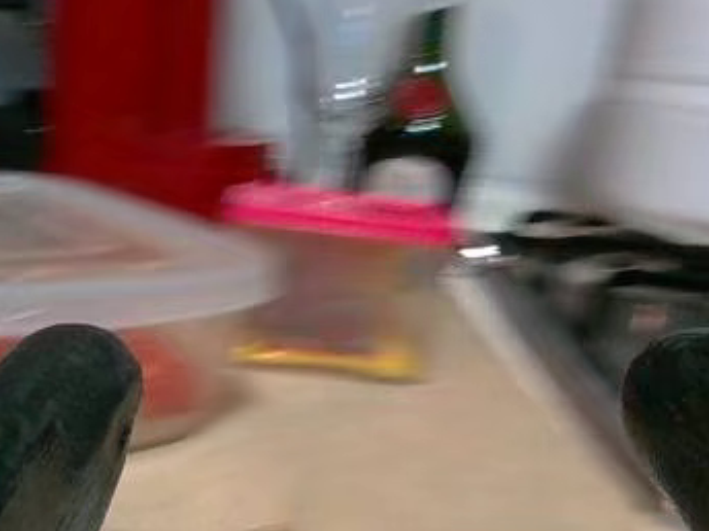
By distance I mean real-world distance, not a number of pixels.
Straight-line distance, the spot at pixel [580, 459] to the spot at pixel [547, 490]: 31mm.
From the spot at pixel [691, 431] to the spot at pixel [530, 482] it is 186mm.
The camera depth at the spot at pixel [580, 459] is 287mm.
